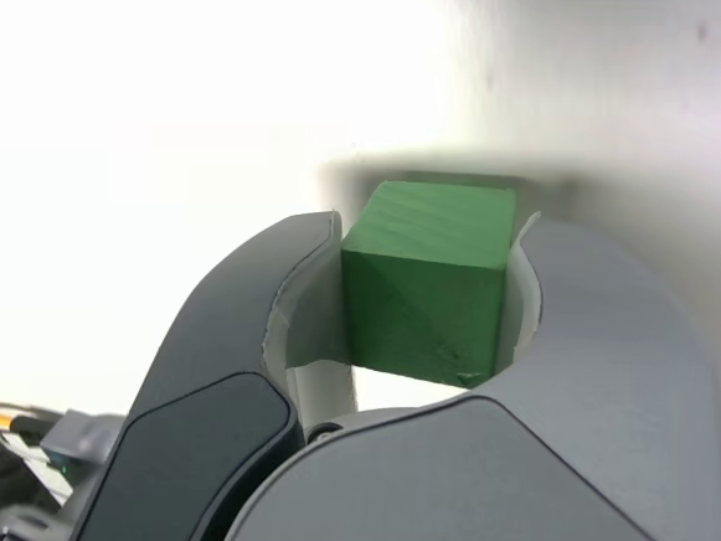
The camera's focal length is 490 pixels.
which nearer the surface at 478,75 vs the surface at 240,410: the surface at 240,410
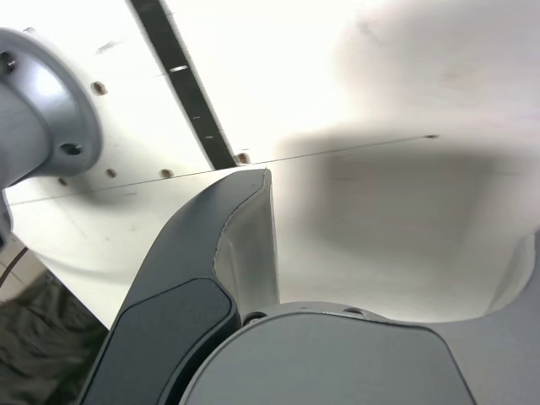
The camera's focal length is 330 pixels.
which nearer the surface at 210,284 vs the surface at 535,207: the surface at 210,284
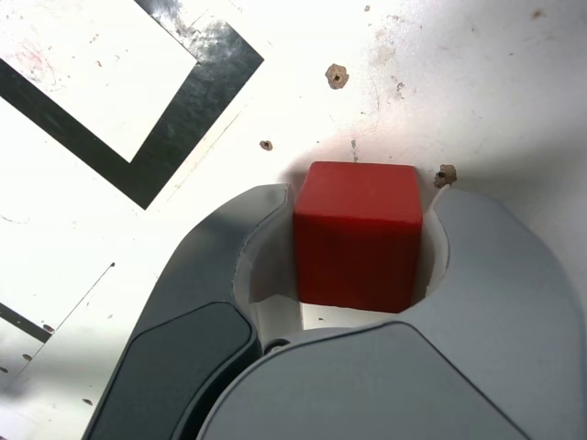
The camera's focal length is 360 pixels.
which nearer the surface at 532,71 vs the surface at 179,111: the surface at 532,71
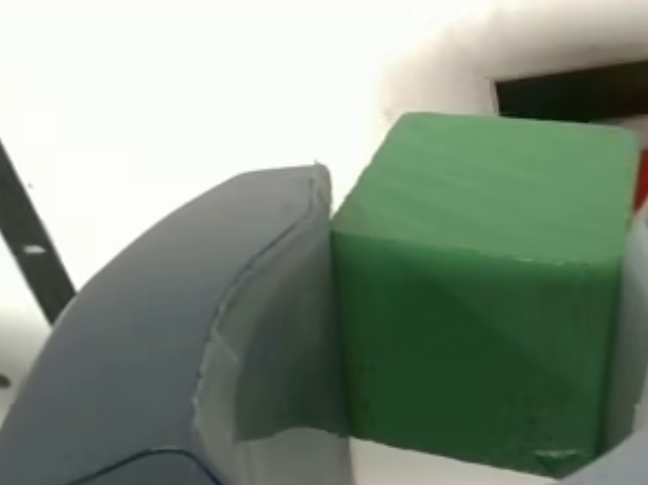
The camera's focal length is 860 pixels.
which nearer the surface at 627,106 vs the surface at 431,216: the surface at 431,216
